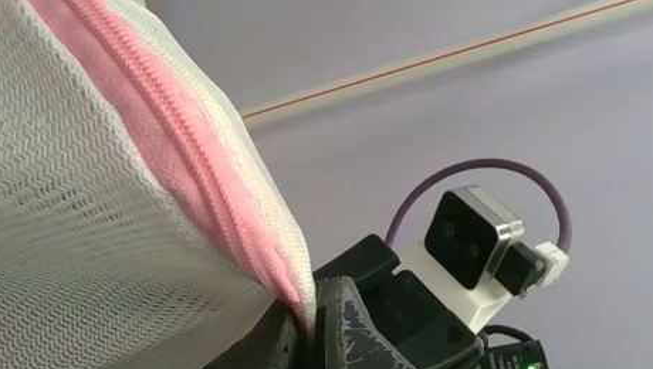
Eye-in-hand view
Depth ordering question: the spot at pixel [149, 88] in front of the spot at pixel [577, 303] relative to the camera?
Yep.

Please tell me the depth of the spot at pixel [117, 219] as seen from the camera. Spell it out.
Twelve centimetres.

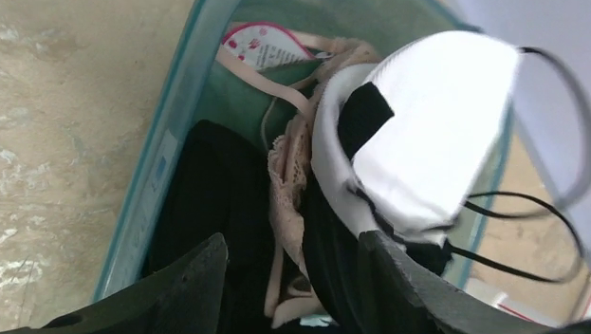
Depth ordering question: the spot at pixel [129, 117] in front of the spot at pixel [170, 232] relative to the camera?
Nope.

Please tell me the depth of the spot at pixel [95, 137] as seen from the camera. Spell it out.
Twenty-two centimetres.

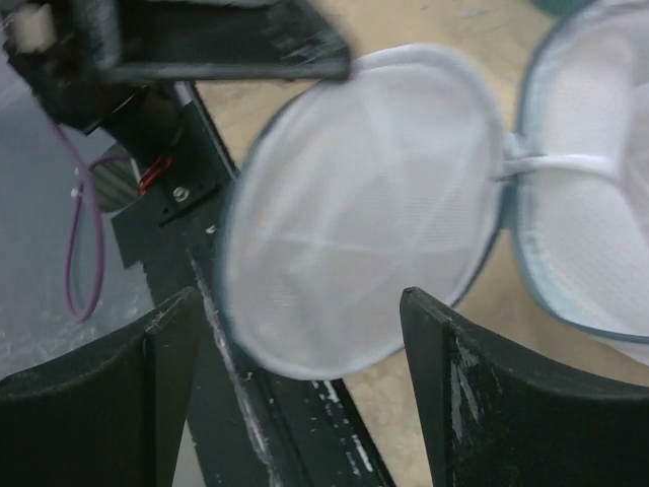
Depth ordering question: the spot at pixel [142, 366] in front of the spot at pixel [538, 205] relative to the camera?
Yep.

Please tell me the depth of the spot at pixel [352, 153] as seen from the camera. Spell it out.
Seventeen centimetres.

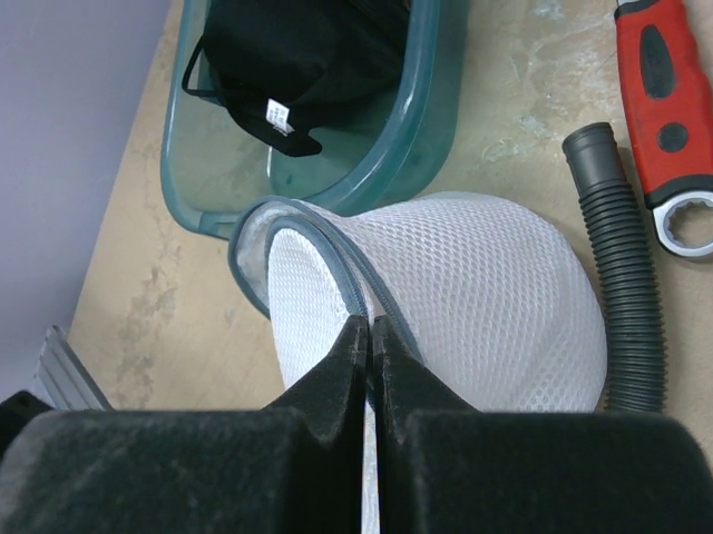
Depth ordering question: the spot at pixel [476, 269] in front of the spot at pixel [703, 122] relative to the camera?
Yep.

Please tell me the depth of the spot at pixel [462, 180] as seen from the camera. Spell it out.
Thirty centimetres.

